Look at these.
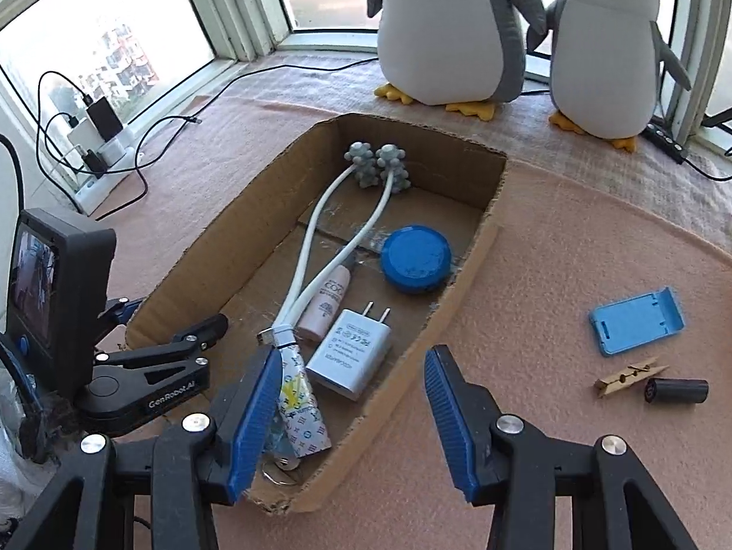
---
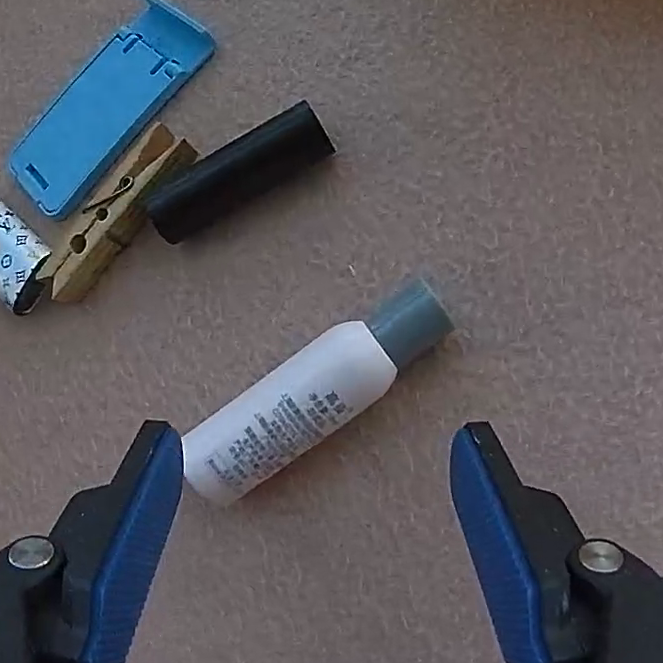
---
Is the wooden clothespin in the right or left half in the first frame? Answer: right
